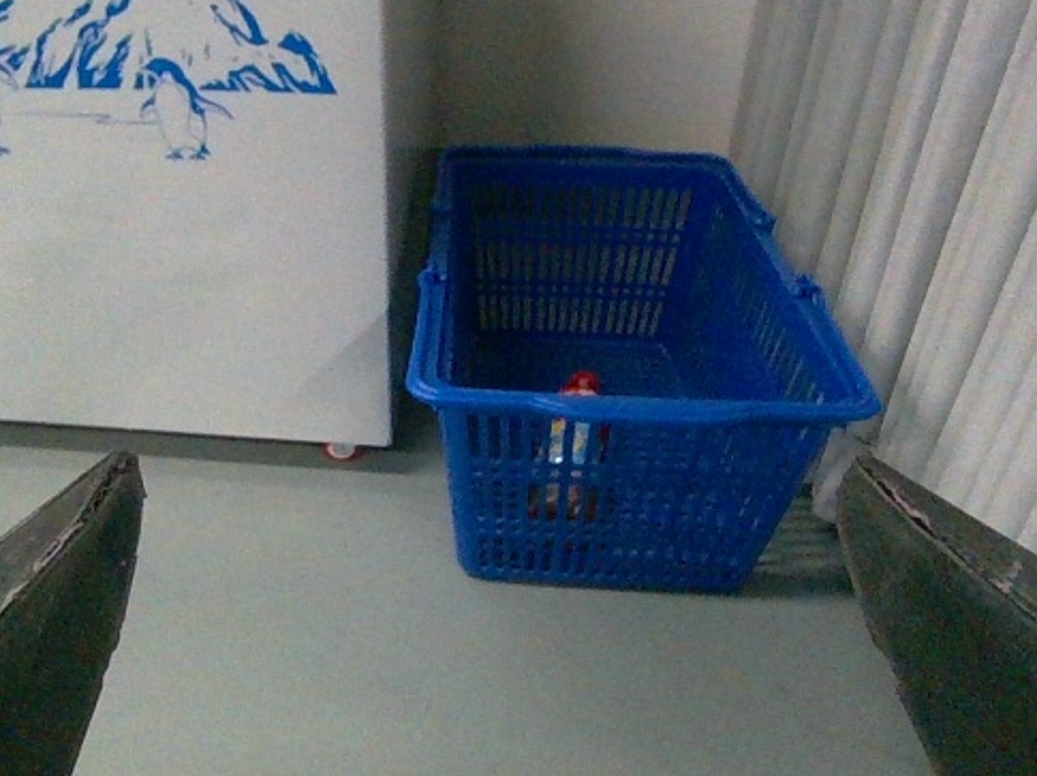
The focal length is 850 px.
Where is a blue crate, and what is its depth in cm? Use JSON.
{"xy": [623, 264], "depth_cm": 98.1}
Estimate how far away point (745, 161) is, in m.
0.983
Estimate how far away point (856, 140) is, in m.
0.758
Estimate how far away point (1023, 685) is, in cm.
7.5
